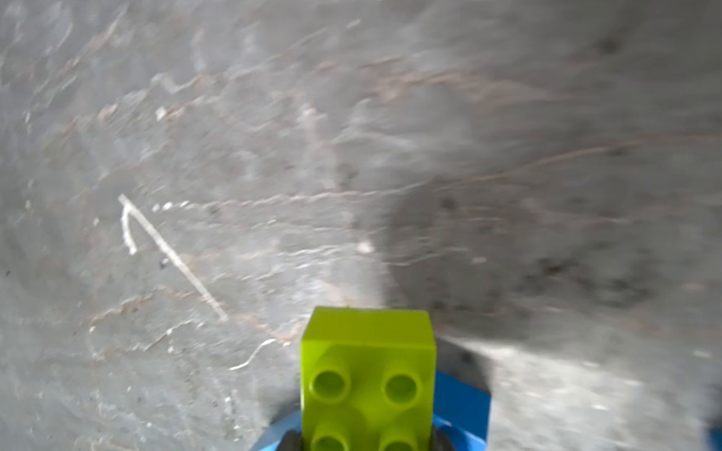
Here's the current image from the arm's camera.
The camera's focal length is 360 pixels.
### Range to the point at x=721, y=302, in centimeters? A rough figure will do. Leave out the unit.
9

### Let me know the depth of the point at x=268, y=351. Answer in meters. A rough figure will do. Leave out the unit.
0.15

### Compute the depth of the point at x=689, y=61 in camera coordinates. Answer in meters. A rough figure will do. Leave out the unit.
0.08

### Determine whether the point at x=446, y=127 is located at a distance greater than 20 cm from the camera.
No

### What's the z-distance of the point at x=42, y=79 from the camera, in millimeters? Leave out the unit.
167

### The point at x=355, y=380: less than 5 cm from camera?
No

